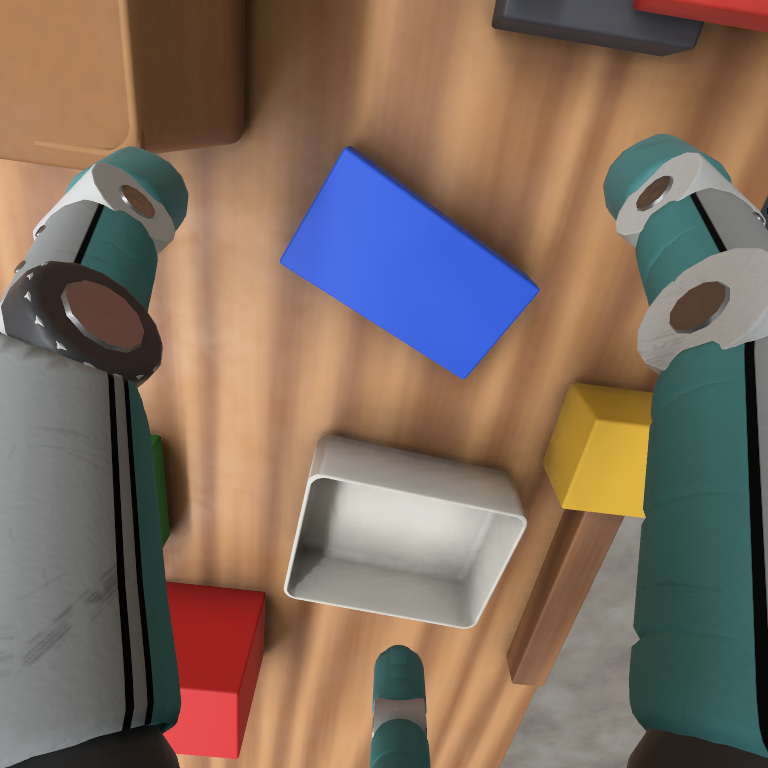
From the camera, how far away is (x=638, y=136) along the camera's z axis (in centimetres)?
26.8

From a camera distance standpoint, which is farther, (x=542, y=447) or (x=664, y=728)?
(x=542, y=447)

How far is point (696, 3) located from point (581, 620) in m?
1.89

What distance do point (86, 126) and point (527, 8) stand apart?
189 mm

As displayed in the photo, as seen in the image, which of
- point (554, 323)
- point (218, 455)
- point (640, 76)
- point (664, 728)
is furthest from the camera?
point (218, 455)

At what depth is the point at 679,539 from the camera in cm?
4.5

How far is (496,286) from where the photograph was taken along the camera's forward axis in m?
0.28

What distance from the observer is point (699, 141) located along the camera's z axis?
269 millimetres

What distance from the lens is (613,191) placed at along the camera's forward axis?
0.10 m

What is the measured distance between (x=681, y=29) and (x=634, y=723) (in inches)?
98.96

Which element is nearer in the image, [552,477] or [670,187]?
[670,187]

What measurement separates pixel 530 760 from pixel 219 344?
8.437 ft

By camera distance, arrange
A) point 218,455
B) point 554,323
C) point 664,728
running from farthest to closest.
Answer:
point 218,455, point 554,323, point 664,728

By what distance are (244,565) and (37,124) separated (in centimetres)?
35.9

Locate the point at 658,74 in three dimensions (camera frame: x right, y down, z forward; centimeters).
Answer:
(14.1, -15.9, 25.5)

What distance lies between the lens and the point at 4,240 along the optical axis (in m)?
0.30

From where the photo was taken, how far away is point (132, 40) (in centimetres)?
14.4

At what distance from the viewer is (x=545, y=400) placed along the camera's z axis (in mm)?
345

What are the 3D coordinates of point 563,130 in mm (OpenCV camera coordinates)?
(97, -137, 267)

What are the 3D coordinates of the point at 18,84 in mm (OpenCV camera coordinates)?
(-109, -89, 148)

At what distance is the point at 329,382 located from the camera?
1.116 ft

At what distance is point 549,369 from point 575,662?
1916 mm

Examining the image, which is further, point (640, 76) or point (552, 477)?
point (552, 477)
